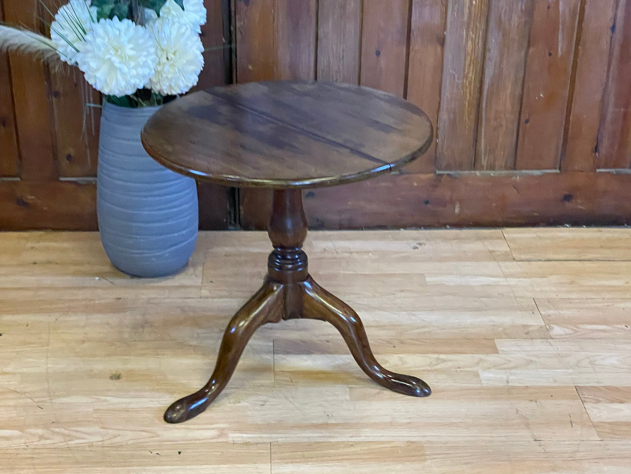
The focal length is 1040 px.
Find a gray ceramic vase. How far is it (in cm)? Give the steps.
Position in the image: (142, 200)
Endpoints: (113, 105), (163, 275)
Size in the image = √((163 - 113)² + (275 - 105)²) = 177 px
True size ≈ 55.3 cm
Distance from the camera = focal length × true size / size in the image = 1040 × 55.3 / 177 = 324.9 cm
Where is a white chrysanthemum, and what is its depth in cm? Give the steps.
Position in the image: (117, 57)
Endpoints: (79, 68), (154, 45)
Size in the image = √((154 - 79)² + (68 - 45)²) = 78 px
True size ≈ 21.2 cm
Distance from the camera = focal length × true size / size in the image = 1040 × 21.2 / 78 = 282.7 cm
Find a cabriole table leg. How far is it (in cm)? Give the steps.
Position in the image: (289, 304)
Endpoints: (179, 422), (315, 284)
Size in the image = √((315 - 179)² + (422 - 284)²) = 194 px
True size ≈ 52.3 cm
Distance from the camera = focal length × true size / size in the image = 1040 × 52.3 / 194 = 280.4 cm
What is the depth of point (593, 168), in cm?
366.5
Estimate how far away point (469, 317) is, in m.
3.176
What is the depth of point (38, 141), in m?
3.500
